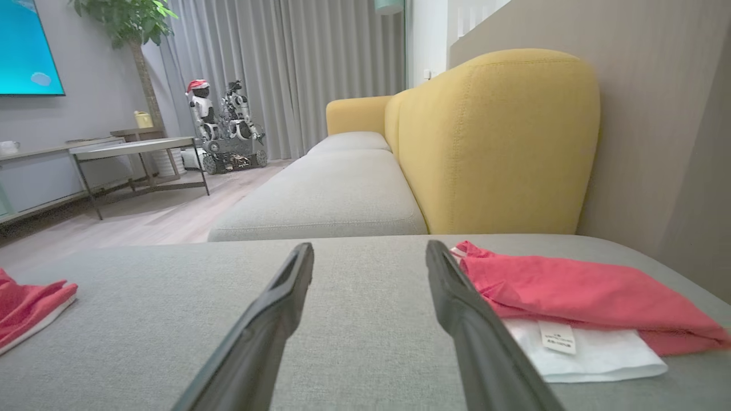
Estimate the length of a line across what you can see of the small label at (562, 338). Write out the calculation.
Actual size ≈ 2.8 cm
Edges: (541, 335), (575, 341)
Size in the image = sqrt((575 - 541)^2 + (341 - 335)^2) = 35 px
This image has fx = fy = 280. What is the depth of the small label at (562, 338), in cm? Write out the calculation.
Depth = focal length * actual size / size in the image = 280 * 2.8 / 35 = 22.4 cm
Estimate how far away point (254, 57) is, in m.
3.395
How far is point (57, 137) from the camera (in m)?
2.101
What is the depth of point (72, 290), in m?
0.346
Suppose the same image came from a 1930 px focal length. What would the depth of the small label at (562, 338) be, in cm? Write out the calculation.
Depth = focal length * actual size / size in the image = 1930 * 2.8 / 35 = 154.4 cm
